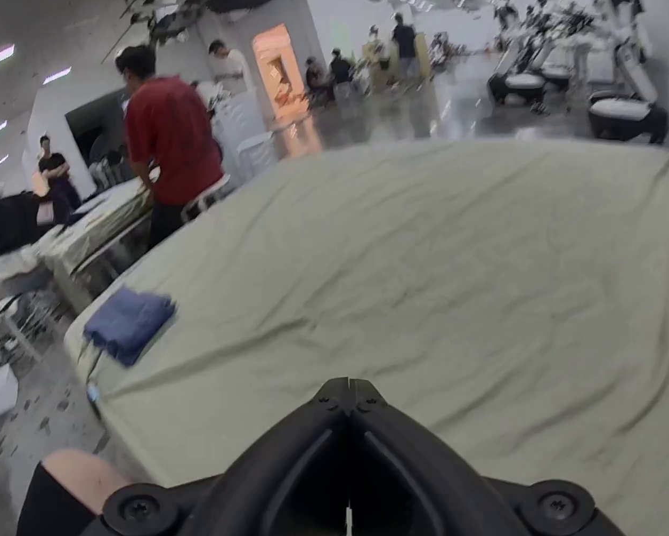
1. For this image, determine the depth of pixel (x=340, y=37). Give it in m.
5.95
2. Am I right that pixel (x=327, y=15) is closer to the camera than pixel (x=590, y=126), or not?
nope
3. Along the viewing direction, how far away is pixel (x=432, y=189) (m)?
0.68
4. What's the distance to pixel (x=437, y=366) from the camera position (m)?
0.33
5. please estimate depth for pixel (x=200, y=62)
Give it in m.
6.06
